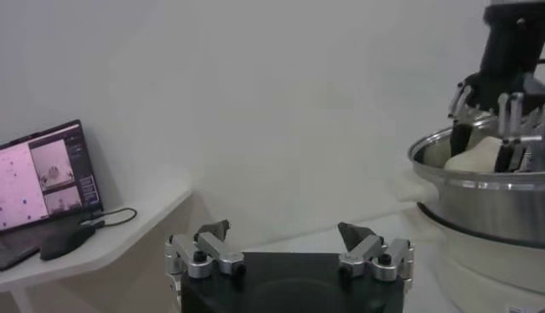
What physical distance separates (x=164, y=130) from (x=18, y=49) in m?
0.46

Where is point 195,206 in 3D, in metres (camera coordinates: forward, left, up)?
(0.769, 0.215, -0.133)

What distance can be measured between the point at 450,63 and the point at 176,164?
0.71 meters

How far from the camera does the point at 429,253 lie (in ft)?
1.70

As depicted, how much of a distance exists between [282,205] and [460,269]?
43.9cm

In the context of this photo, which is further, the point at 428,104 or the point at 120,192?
the point at 120,192

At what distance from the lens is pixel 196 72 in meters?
0.70

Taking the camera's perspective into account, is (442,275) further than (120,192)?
No

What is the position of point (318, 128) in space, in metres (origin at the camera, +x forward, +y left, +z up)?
(0.690, -0.111, 0.071)

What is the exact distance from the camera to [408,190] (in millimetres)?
354

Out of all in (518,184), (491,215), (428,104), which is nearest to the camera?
(518,184)

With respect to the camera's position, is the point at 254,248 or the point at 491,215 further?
the point at 254,248

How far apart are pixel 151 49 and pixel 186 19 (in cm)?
12.1

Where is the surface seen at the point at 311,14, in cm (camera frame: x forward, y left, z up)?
(64.2, -8.6, 33.1)

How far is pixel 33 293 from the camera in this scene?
0.90 metres

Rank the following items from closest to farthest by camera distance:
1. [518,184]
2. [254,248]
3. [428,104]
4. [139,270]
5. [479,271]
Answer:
[518,184]
[479,271]
[428,104]
[254,248]
[139,270]

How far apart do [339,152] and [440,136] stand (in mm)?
267

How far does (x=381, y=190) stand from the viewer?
0.69 m

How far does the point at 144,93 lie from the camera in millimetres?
732

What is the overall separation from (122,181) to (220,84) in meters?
0.39

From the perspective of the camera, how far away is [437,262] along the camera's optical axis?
42.0 centimetres

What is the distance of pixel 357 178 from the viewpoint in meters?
0.70

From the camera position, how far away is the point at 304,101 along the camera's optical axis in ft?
2.24
